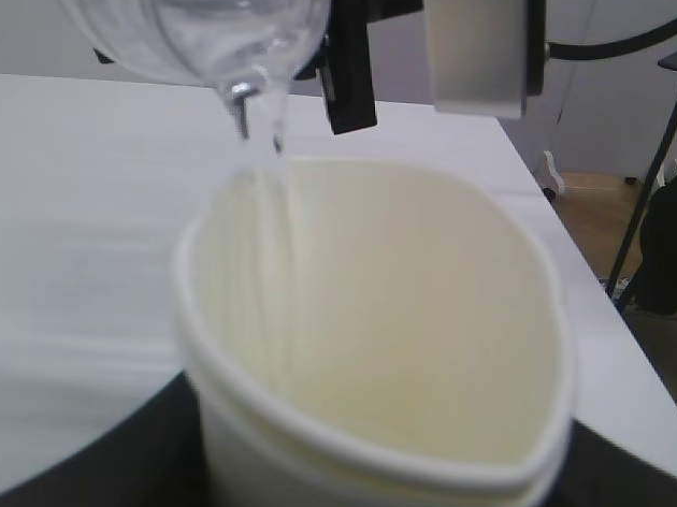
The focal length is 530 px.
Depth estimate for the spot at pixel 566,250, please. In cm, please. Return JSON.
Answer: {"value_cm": 30.7}
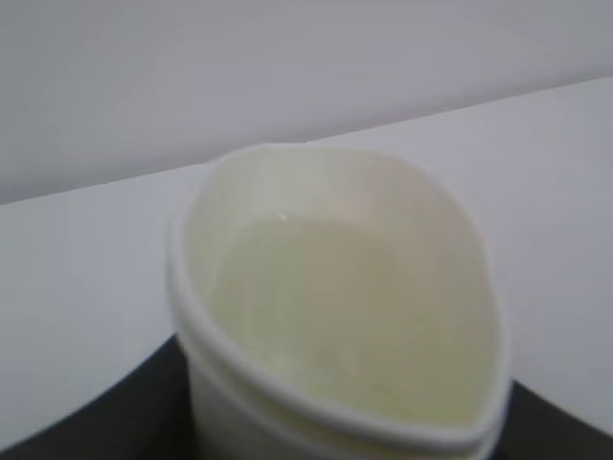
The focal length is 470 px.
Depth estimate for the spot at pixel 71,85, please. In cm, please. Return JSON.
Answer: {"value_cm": 30.0}
